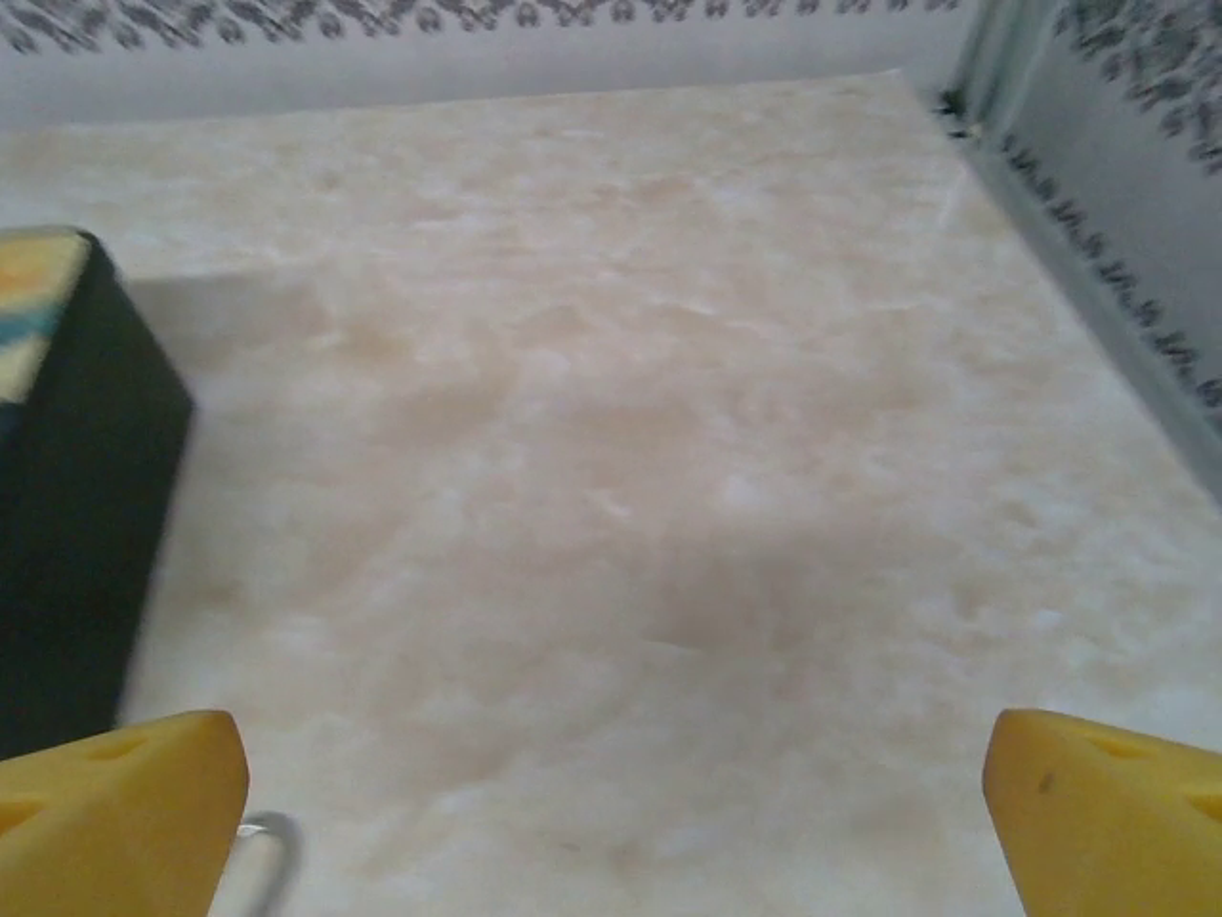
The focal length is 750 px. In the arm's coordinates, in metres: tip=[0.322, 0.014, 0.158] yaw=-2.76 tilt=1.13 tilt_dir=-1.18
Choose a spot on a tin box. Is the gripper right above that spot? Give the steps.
Tin box: pixel (67, 499)
Going straight down, the gripper lands: below the picture
Error right in the picture ≈ -0.169 m
Error up in the picture ≈ 0.103 m
Picture right, in the arm's axes = (cos(yaw), sin(yaw)) = (cos(-2.76), sin(-2.76)) = (-0.928, -0.372)
Picture up, in the arm's axes = (-sin(yaw), cos(yaw)) = (0.372, -0.928)
Move = error right × picture right + error up × picture up = -0.169 × (-0.928, -0.372) + 0.103 × (0.372, -0.928) = (0.195, -0.033) m
Target = tip + move = (0.322, 0.014) + (0.195, -0.033) = (0.517, -0.019) m
Distance to move = √(0.195² + (-0.033)²) = 0.198 m
Lined up (within 0.02 m)? 0.198 ≥ 0.02, so no
